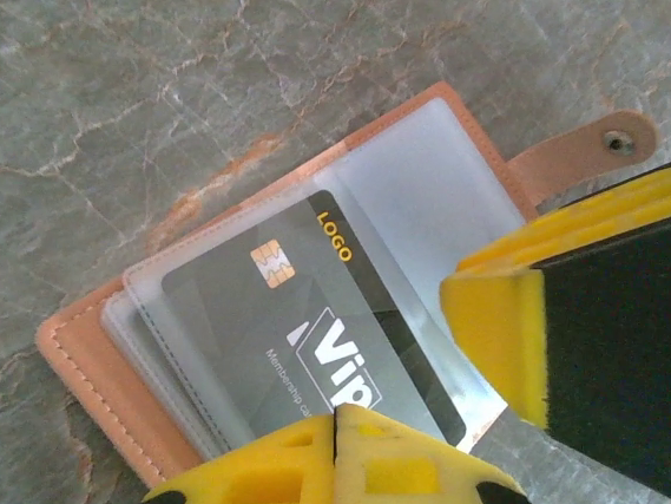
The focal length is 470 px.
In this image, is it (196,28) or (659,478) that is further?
(196,28)

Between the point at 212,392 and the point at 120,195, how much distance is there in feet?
0.183

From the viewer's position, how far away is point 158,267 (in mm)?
109

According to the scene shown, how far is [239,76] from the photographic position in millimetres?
144

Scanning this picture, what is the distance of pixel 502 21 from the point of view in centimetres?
21.3

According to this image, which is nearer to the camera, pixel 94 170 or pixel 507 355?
pixel 507 355

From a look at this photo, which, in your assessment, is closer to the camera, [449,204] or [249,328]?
[249,328]

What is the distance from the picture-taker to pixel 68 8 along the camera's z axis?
12.5 centimetres

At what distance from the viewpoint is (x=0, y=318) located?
0.102m

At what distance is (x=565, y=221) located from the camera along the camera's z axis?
11.4 cm

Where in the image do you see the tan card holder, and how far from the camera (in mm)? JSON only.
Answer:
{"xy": [83, 357], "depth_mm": 103}

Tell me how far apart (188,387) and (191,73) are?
9.0cm

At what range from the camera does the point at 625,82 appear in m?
0.251

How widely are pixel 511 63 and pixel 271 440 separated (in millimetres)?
197

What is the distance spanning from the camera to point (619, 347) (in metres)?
0.079

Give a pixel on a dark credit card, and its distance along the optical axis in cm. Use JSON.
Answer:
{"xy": [303, 312], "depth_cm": 12.1}

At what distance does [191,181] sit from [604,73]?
0.745ft

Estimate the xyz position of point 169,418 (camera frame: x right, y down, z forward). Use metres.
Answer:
(-0.038, 0.038, 0.105)

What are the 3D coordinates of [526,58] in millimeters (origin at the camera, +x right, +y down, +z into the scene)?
(89, -90, 215)
